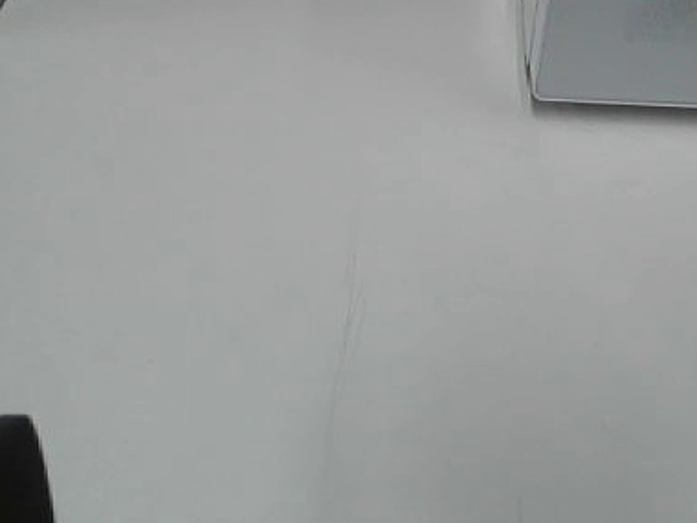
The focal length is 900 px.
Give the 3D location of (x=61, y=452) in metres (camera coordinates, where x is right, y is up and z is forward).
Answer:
(-0.121, -0.081, 0.398)

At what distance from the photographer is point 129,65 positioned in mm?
573

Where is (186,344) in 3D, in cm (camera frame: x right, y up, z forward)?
(-7.6, -3.9, 43.3)

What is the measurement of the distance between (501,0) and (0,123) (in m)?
0.323

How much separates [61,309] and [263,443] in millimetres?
127

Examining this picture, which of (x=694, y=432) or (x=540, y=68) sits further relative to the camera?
(x=540, y=68)

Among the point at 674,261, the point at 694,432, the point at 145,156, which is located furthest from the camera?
the point at 145,156

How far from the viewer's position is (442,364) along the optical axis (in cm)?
41.8

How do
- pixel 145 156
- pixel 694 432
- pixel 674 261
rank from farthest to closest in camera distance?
pixel 145 156 → pixel 674 261 → pixel 694 432

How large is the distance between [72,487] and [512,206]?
0.253 metres

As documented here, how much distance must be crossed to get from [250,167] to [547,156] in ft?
0.548

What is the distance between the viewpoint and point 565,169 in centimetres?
49.6

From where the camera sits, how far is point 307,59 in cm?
56.9

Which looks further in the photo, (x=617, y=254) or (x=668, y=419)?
(x=617, y=254)

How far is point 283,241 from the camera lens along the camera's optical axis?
472mm

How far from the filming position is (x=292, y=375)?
41.9cm

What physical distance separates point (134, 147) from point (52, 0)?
16.5cm

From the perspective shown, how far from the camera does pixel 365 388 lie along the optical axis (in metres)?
0.412

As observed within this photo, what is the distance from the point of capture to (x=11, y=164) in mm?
518

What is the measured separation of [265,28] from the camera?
1.944ft

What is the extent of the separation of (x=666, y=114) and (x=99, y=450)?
35.6 centimetres

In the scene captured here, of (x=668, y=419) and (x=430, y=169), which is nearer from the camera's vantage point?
(x=668, y=419)

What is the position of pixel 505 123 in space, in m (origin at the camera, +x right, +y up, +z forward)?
(0.092, 0.081, 0.523)
